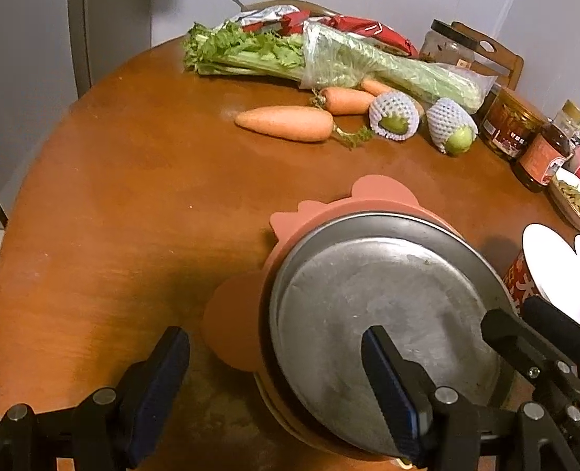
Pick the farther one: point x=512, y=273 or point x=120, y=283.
point x=512, y=273
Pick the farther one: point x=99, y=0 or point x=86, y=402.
point x=99, y=0
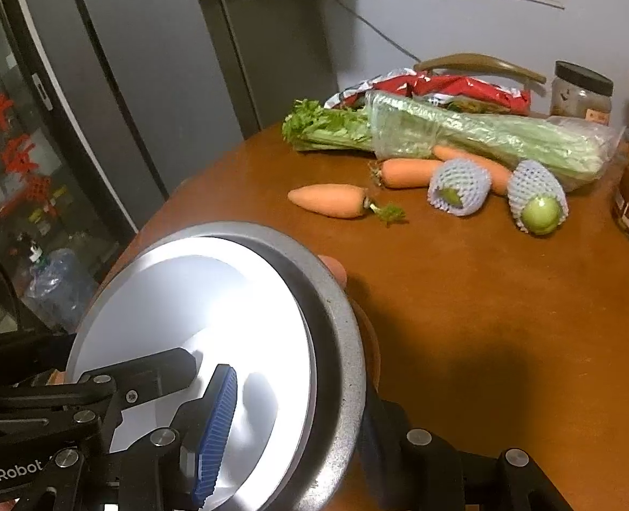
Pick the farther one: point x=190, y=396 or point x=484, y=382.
point x=484, y=382
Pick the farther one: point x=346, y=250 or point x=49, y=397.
point x=346, y=250
